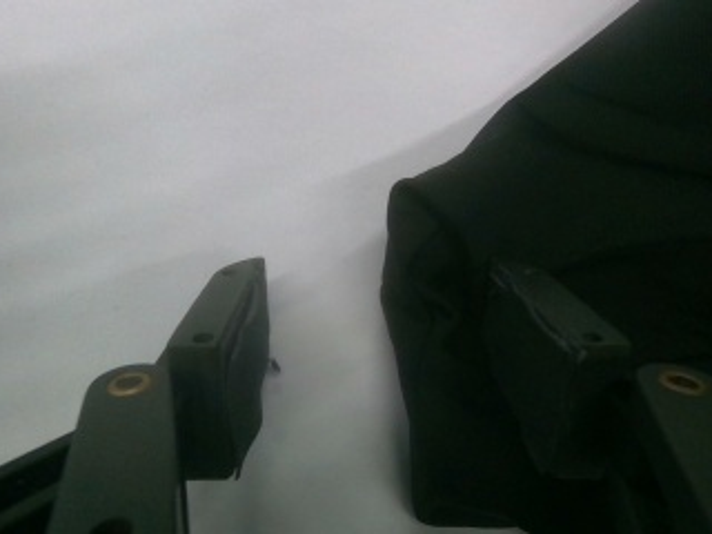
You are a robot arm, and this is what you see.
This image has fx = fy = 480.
The estimated depth of the spot at pixel (45, 114) from the camera is 12 centimetres.
The distance of the spot at pixel (45, 114) from the spot at pixel (252, 34) is about 6 centimetres.
From the spot at pixel (63, 379) to the spot at pixel (319, 67) it is 10 centimetres.
The spot at pixel (319, 67) lies at roughly 13 centimetres from the camera.
As far as I can tell, the spot at pixel (63, 379) is 10 centimetres from the camera.
Of the spot at pixel (114, 72) and the spot at pixel (437, 350), the more remote from the camera is the spot at pixel (114, 72).
As far as I can tell, the spot at pixel (252, 34) is 13 centimetres from the camera.
The distance from the camera to the spot at pixel (154, 390) is 6 centimetres.
